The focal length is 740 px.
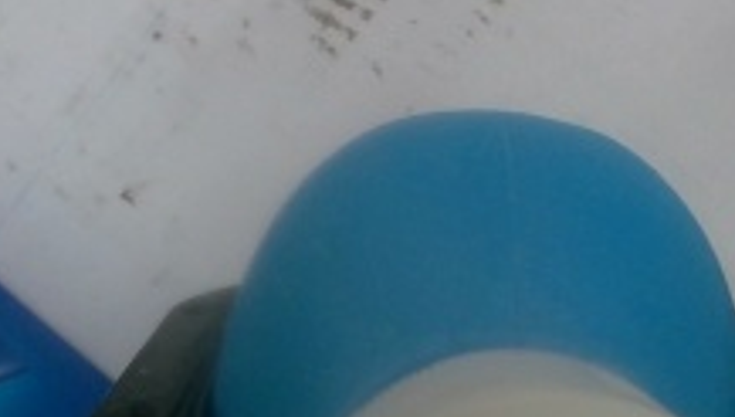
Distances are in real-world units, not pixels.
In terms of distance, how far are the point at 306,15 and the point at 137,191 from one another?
0.115 m

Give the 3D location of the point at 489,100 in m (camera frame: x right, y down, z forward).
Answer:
(0.057, -0.050, 0.349)

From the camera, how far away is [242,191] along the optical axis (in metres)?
0.354

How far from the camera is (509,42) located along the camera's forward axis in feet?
1.143

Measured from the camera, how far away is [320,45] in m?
0.351

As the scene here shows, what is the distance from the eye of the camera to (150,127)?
0.355 meters

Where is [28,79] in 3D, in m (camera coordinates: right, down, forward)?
(-0.160, -0.060, 0.357)

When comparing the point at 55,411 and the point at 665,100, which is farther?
the point at 665,100

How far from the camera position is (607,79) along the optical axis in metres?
0.347

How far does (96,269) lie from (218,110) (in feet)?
0.319

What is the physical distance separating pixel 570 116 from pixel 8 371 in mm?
272

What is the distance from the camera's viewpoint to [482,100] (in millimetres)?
349

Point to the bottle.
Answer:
[479,374]

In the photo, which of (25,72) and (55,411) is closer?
(55,411)

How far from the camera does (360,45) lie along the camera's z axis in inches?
13.80

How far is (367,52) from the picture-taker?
351 mm

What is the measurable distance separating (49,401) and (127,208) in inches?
3.84
